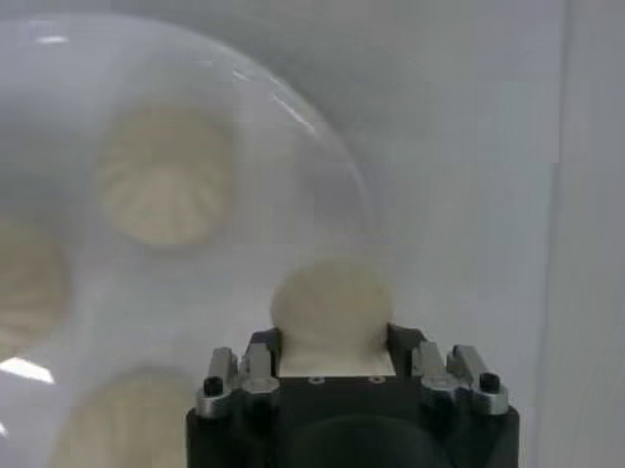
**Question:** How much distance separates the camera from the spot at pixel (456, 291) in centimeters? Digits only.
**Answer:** 34.4

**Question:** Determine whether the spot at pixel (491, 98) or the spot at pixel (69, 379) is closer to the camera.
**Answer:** spot at pixel (69, 379)

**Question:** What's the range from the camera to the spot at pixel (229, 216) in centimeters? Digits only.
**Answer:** 27.3

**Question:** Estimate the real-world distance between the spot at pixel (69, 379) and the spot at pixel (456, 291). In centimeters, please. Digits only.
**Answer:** 28.2

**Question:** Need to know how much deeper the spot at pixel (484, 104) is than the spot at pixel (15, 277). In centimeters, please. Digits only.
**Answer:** 12.0

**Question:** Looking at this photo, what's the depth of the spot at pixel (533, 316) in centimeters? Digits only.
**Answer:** 37.7

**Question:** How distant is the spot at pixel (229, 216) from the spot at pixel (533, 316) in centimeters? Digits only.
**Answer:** 28.9

